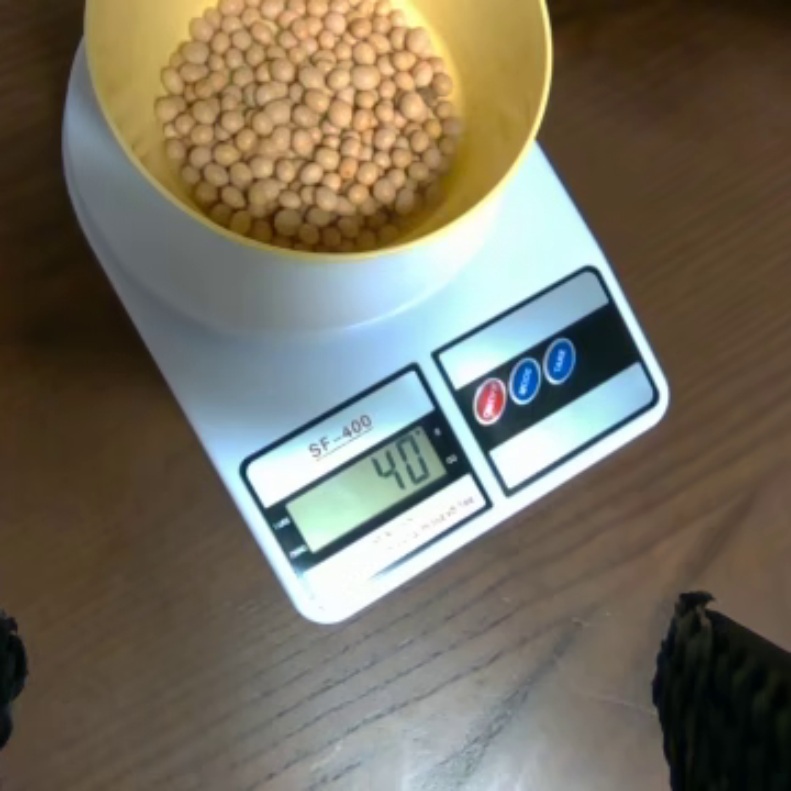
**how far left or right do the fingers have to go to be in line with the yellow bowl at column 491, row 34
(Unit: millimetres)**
right by 42 mm

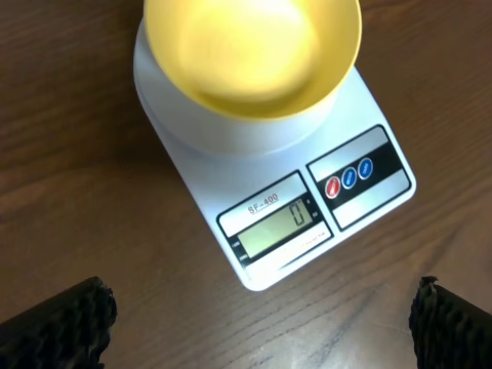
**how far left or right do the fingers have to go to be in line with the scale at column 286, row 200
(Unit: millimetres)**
right by 14 mm

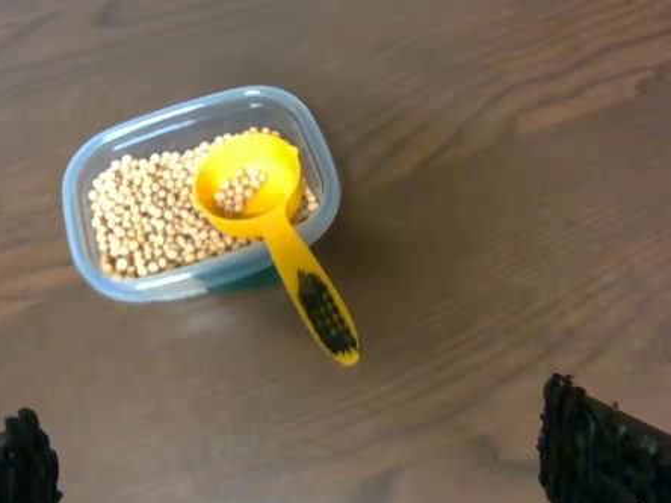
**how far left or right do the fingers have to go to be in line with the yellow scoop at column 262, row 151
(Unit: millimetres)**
left by 12 mm

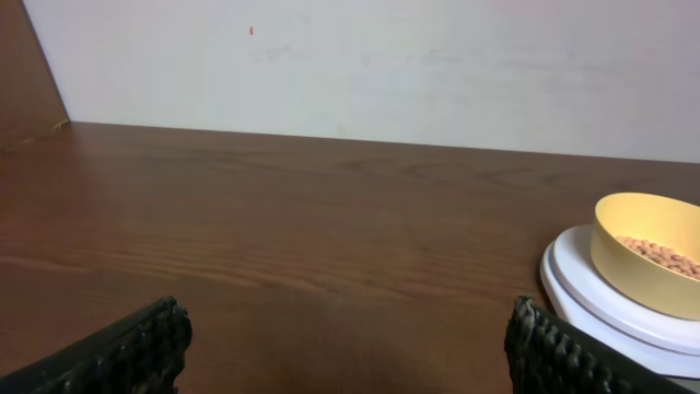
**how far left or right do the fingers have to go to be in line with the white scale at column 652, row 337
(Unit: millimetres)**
right by 215 mm

